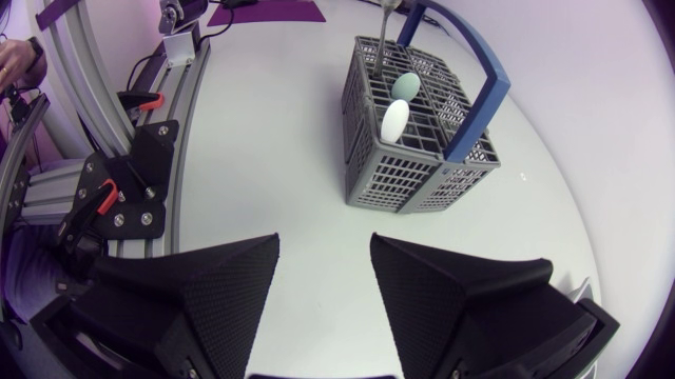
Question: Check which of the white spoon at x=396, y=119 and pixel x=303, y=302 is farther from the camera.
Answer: pixel x=303, y=302

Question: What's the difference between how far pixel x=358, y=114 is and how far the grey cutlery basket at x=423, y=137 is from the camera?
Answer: 2.5 inches

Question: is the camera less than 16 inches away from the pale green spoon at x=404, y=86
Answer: yes

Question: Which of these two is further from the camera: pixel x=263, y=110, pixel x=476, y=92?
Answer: pixel x=476, y=92

